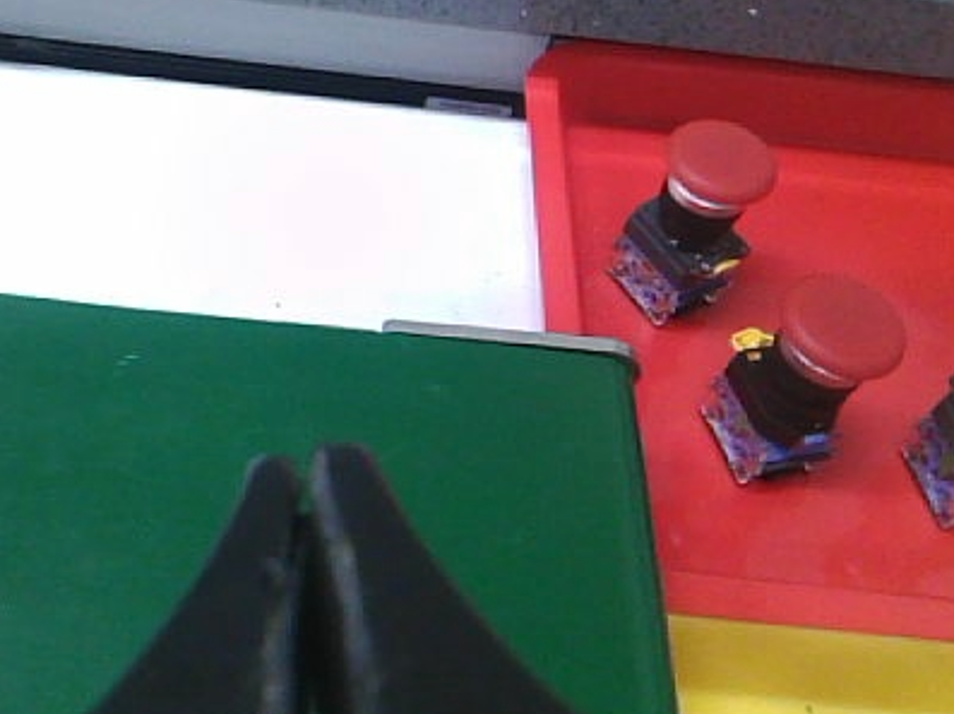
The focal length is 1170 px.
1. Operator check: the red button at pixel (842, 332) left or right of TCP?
right
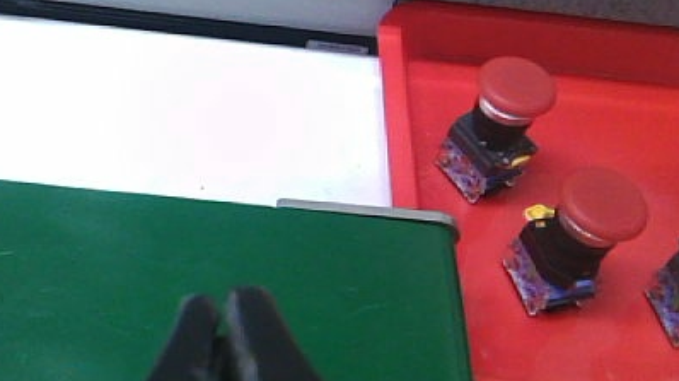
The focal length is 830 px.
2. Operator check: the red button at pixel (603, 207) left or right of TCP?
right
